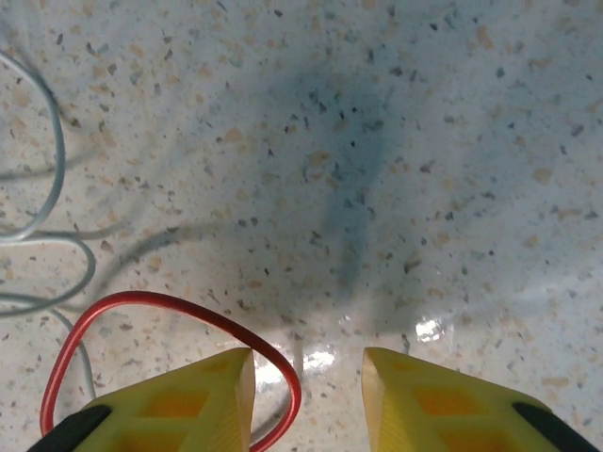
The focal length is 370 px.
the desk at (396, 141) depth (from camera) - 90 mm
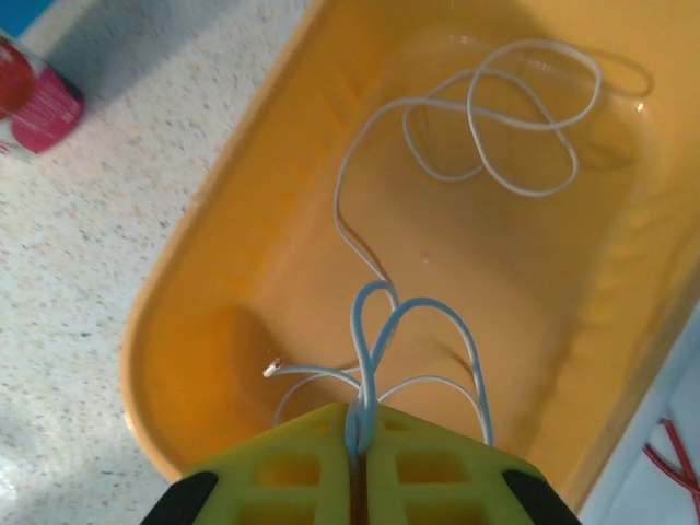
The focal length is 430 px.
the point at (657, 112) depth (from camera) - 181 mm
